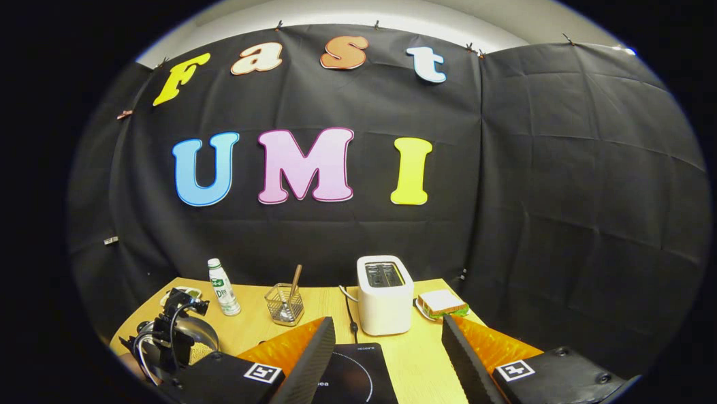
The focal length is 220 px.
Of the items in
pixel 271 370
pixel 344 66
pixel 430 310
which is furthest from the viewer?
pixel 344 66

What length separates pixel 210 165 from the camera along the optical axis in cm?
74.4

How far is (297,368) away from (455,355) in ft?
0.29

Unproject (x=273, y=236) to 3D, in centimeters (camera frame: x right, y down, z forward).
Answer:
(-35.4, 14.9, 84.0)

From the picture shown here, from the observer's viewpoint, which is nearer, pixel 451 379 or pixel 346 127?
pixel 451 379

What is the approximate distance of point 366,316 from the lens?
1.465 feet

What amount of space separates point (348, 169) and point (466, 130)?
61.8 cm

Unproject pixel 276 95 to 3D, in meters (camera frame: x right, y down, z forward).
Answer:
(-0.364, -0.516, 0.779)

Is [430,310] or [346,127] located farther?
[346,127]

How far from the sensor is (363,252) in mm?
904

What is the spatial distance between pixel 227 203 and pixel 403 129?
0.81 meters

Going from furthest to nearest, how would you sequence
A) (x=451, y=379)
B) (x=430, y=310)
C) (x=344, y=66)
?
(x=344, y=66), (x=430, y=310), (x=451, y=379)

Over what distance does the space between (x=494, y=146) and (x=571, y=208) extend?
1.626 ft

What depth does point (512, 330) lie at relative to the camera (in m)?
0.64

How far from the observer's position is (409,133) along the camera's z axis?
2.894 ft

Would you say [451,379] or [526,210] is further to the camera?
[526,210]

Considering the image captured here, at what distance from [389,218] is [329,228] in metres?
0.25

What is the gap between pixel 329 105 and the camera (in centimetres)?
82.0

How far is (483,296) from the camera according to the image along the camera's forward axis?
844mm

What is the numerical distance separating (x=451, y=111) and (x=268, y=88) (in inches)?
33.16

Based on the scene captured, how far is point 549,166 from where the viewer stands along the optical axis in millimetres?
609

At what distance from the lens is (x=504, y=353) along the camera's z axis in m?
0.06

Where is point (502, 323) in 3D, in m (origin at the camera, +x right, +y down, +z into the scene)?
(0.661, 0.640, 0.697)
